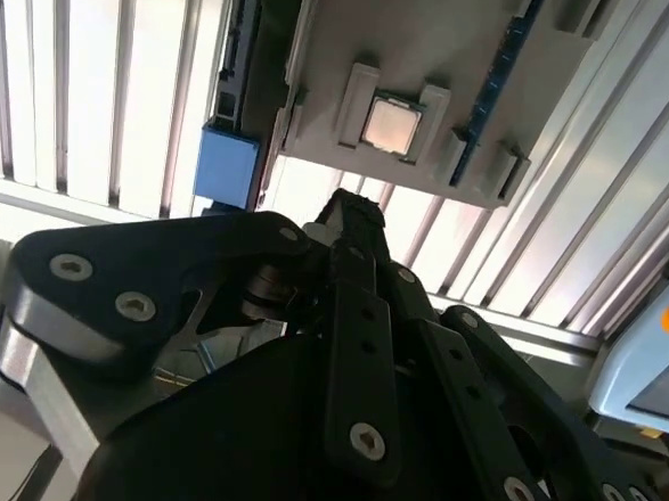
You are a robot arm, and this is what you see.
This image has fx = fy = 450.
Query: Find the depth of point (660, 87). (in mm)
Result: About 300 mm
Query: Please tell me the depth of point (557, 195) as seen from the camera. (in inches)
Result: About 13.5 in
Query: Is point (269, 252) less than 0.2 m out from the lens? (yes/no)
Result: Yes
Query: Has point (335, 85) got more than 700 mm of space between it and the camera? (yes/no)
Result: No
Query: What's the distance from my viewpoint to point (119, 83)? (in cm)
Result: About 30.1 cm
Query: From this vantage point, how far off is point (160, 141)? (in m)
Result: About 0.323 m
